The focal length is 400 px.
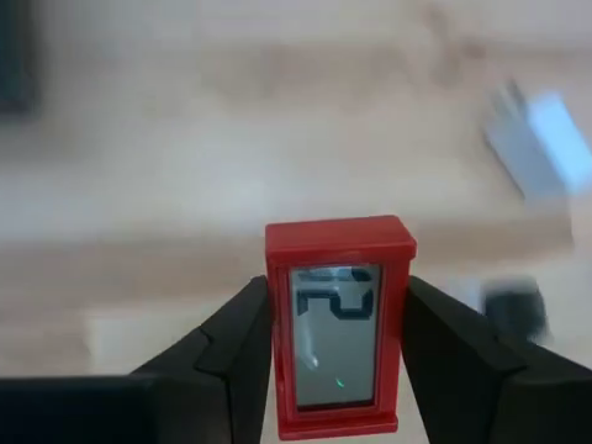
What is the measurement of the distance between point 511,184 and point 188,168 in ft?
0.607

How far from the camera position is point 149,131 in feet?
0.665

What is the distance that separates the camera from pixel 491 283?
224mm

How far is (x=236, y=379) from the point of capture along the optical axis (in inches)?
2.34

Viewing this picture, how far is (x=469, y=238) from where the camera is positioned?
22.5 cm

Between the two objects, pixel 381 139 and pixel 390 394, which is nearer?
pixel 390 394

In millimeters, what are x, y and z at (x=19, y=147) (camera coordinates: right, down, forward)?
(-132, -36, 192)

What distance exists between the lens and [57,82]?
0.198 m

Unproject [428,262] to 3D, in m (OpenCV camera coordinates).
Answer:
(0.073, 0.022, 0.219)

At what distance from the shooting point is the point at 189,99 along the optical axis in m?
0.208

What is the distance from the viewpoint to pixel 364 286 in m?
0.091

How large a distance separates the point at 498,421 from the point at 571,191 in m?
0.187

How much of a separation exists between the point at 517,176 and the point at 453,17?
0.342 ft

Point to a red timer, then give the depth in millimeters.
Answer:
(339,327), 94 millimeters

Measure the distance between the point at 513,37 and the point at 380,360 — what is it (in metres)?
0.240

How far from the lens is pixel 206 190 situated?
20.4 centimetres

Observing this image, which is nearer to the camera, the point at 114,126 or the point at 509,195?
the point at 114,126

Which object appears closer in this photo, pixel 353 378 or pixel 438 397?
pixel 438 397
